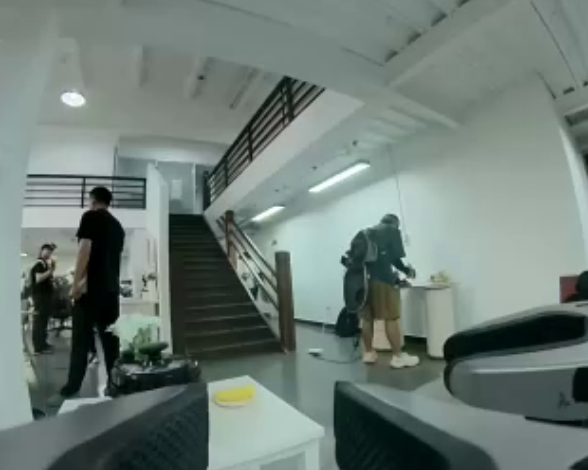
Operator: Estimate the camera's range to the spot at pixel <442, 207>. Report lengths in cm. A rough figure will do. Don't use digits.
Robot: Three hundred ten centimetres.
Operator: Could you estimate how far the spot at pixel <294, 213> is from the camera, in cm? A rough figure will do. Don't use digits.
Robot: Five hundred sixty-six centimetres.
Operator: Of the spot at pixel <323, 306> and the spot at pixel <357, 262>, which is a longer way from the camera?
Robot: The spot at pixel <323, 306>.
